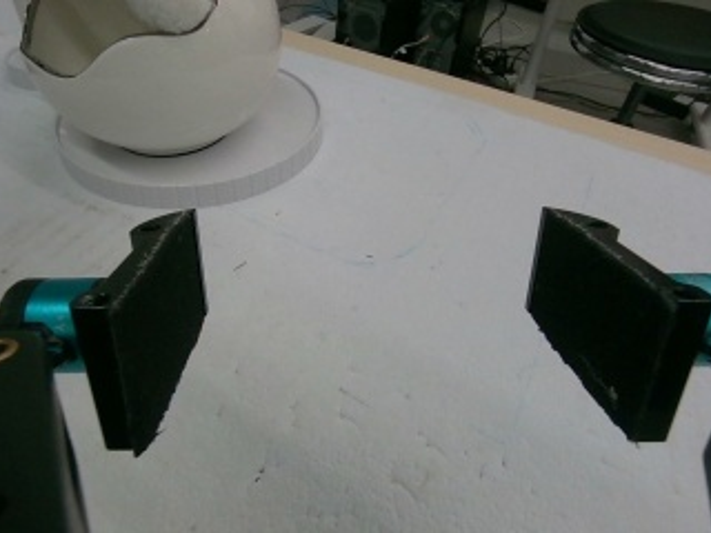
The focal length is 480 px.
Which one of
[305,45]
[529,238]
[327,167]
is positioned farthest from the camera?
[305,45]

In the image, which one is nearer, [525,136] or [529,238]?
[529,238]

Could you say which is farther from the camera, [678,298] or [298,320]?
[298,320]

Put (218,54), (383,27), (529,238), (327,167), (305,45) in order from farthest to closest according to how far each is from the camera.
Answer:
(383,27) > (305,45) > (327,167) > (529,238) > (218,54)

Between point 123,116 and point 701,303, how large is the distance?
0.781ft

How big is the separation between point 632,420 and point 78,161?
285 millimetres

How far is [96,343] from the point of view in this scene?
71mm

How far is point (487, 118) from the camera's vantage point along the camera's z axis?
1.164 feet

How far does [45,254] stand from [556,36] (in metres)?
2.37

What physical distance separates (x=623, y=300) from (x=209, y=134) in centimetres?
22.8

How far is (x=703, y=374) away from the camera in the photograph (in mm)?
213

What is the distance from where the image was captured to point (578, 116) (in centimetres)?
40.0

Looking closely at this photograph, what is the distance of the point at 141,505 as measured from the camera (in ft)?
0.51

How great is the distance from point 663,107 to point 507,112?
71.29 inches

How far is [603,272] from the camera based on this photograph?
9.1cm

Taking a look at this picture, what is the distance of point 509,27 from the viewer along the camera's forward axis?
2217mm

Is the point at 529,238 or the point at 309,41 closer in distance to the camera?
the point at 529,238

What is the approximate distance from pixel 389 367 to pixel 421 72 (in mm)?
316

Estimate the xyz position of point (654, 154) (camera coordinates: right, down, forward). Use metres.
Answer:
(0.209, -0.079, 0.349)

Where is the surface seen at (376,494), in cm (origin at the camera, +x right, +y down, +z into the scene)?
(0.7, 7.8, 16.6)

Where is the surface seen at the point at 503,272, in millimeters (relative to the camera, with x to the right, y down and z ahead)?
(74, 3, 246)

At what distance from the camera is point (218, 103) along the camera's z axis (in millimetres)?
242

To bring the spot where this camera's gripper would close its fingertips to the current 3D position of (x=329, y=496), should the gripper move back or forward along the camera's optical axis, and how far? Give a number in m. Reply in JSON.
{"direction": "forward", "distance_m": 0.052}

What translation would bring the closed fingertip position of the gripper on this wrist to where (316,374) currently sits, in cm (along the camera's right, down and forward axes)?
(-1.8, 3.7, 8.4)

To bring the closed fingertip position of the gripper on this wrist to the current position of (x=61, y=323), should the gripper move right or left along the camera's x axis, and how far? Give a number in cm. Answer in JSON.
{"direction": "left", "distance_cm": 5.1}

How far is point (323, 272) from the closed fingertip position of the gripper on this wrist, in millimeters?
125

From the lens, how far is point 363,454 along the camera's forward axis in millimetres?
175
